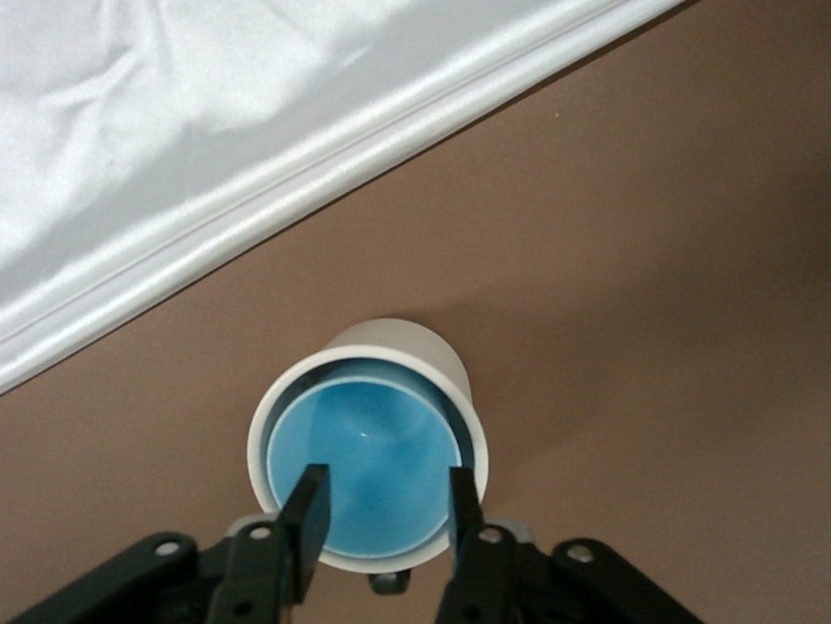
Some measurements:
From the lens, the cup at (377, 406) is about 27 cm away.
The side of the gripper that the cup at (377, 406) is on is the left.
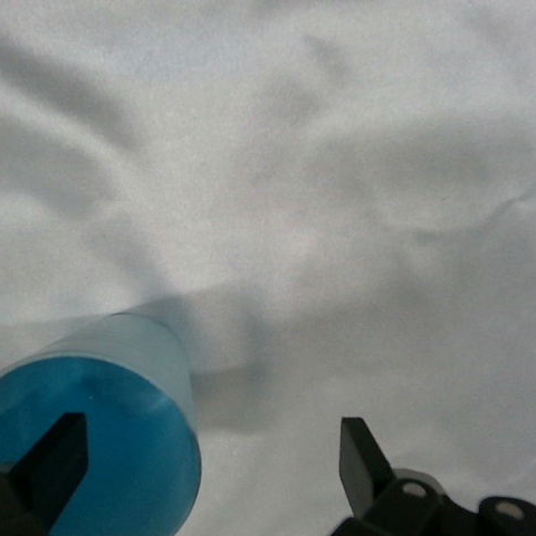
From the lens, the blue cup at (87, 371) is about 21 cm away.
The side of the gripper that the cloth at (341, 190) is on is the right.
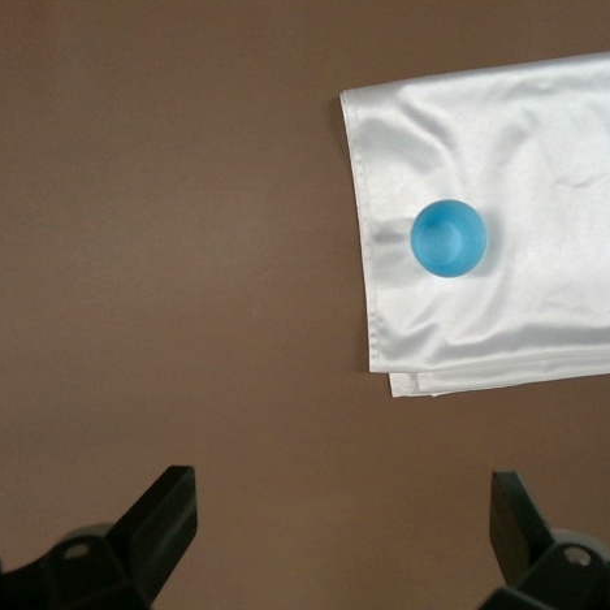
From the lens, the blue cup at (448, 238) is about 48 cm away.
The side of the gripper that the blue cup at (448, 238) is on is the right.
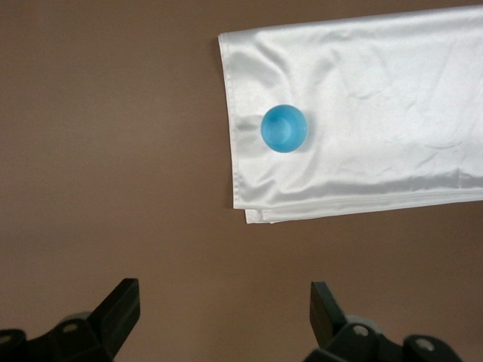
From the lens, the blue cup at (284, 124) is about 45 cm away.
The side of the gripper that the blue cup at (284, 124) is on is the right.
